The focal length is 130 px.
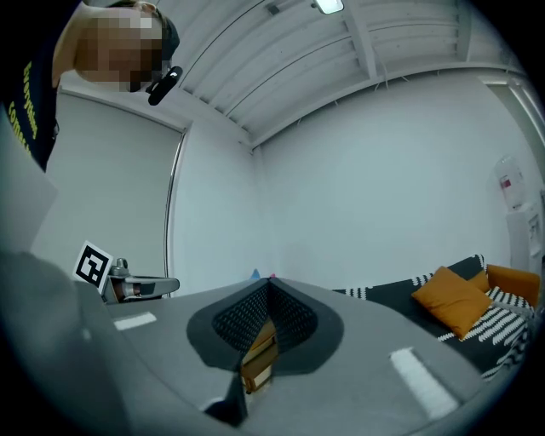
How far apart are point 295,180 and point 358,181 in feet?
2.228

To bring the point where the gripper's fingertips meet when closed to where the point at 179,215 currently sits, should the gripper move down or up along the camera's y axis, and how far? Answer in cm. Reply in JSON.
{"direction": "up", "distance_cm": 4.8}

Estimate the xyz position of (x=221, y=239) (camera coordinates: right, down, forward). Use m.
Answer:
(-0.462, 0.218, 1.085)

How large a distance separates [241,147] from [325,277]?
1.931 meters

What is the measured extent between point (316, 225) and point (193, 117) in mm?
1816

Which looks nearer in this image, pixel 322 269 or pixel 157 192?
pixel 157 192

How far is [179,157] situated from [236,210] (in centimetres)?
81.5

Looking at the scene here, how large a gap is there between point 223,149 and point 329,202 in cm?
135.2

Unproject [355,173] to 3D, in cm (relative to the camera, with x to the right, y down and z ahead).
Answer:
(79.0, -40.6, 108.8)

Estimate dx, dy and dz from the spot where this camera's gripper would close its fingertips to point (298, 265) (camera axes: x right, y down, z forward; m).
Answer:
(0.269, 0.480, 1.193)

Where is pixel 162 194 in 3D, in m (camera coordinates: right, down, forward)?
(-0.979, -0.181, 0.912)

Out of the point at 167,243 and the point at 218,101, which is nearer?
the point at 167,243

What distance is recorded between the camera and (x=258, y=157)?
181.3 cm

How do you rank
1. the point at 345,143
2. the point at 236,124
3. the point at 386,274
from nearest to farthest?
1. the point at 386,274
2. the point at 345,143
3. the point at 236,124

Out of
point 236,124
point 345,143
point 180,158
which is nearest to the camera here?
point 180,158

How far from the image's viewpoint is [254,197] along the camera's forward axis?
162.1cm

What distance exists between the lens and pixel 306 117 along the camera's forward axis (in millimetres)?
1486

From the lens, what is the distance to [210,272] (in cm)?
91.1

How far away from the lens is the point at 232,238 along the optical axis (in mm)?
1188

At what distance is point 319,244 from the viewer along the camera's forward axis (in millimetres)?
1208

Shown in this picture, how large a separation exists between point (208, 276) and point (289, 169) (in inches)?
55.62

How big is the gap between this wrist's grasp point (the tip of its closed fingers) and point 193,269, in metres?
0.983

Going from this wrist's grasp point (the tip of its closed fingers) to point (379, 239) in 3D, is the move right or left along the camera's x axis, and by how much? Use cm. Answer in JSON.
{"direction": "right", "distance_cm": 90.9}

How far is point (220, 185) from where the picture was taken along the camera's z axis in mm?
1233

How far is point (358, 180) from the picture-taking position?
1069 millimetres

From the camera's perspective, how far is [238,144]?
1.662 meters

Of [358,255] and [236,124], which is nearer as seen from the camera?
[358,255]
